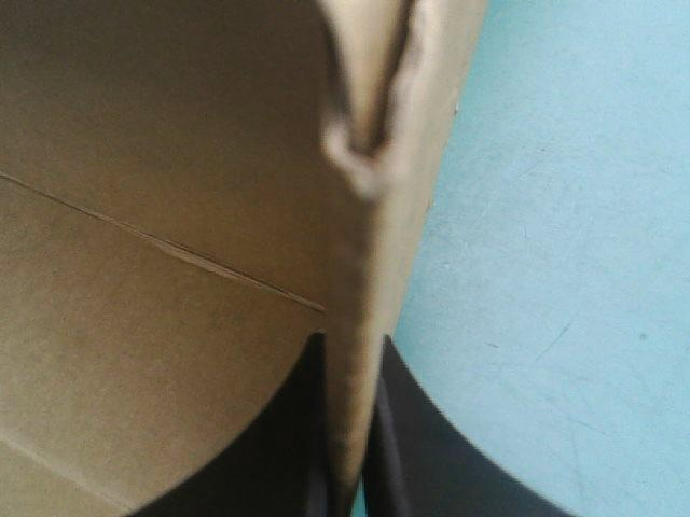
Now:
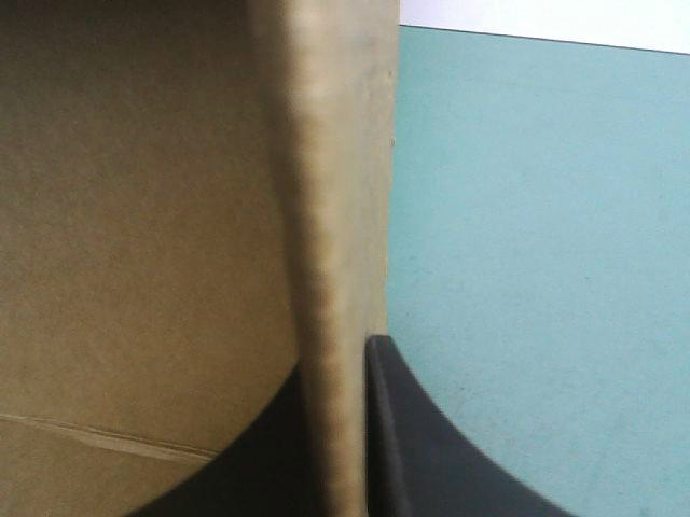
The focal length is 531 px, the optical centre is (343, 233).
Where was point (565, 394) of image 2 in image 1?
[662, 178]
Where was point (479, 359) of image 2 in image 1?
[572, 124]
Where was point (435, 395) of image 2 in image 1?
[511, 147]
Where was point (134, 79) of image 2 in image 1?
out of view
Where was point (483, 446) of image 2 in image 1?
[551, 204]
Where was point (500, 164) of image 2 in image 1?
out of view
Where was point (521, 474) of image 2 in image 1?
[586, 239]
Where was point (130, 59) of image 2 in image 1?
out of view
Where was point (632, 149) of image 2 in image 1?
out of view
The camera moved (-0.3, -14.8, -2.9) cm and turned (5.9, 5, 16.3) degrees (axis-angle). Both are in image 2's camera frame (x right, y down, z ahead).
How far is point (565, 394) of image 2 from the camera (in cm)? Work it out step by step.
In image 1: (662, 178)
Lens distortion: small
With the camera's turn undone = (662, 178) rotated by (-5.9, -5, -16.3) degrees = (580, 158)
Disparity in y = 158 - 394 = -236 px
Pixels from centre = 158 - 233 = -75 px
Depth = (focal length * move down - pixels from centre * move ahead) / disparity = (531 * (-14.8) - (-75) * (-2.9)) / (-236) = (-7858.8 - 217.5) / (-236) = -8076.3 / (-236) = 34.2 cm
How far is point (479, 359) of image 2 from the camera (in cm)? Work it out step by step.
In image 1: (572, 124)
Lens distortion: small
With the camera's turn undone = (572, 124) rotated by (-5.9, -5, -16.3) degrees = (486, 132)
Disparity in y = 132 - 359 = -227 px
Pixels from centre = 132 - 233 = -101 px
Depth = (focal length * move down - pixels from centre * move ahead) / disparity = (531 * (-14.8) - (-101) * (-2.9)) / (-227) = (-7858.8 - 292.9) / (-227) = -8151.7 / (-227) = 35.9 cm
